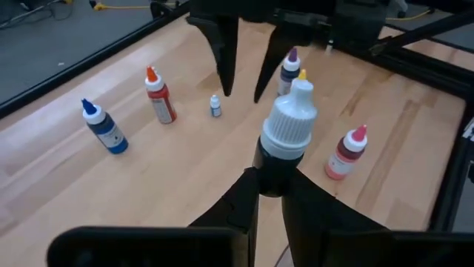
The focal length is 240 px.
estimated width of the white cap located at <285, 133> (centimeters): 1.5
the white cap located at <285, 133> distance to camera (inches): 3.2
